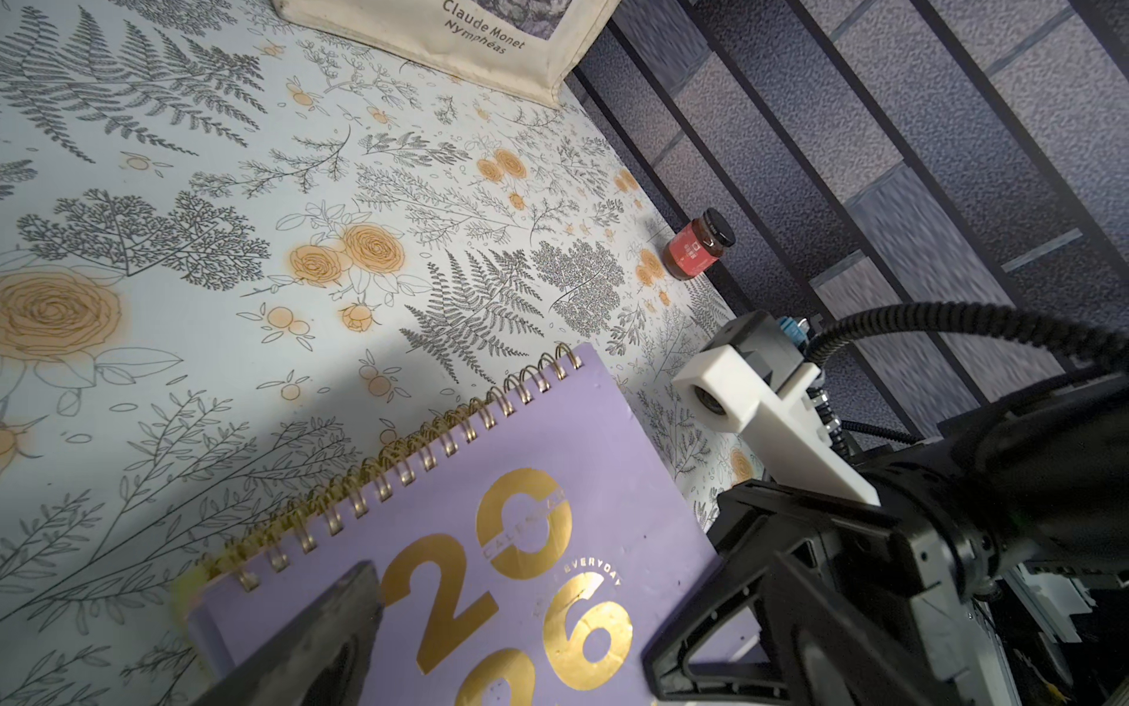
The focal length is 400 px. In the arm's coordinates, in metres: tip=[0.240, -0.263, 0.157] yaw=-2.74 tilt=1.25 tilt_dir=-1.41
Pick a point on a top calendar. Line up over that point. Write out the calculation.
Top calendar: pixel (550, 440)
Going straight down, the gripper lands at: (452, 618)
Offset right in the picture ≈ 0.017 m
Offset up in the picture ≈ 0.056 m
Picture right, in the arm's axes = (cos(yaw), sin(yaw)) = (cos(-2.74), sin(-2.74)) = (-0.920, -0.391)
Picture up, in the arm's axes = (-sin(yaw), cos(yaw)) = (0.391, -0.920)
Move = offset right × picture right + offset up × picture up = 0.017 × (-0.920, -0.391) + 0.056 × (0.391, -0.920) = (0.006, -0.058) m
Target = tip + move = (0.240, -0.263) + (0.006, -0.058) = (0.246, -0.321) m
Distance to move = √(0.006² + (-0.058)²) = 0.058 m
Lined up to begin with (within 0.02 m)? 0.058 ≥ 0.02, so no
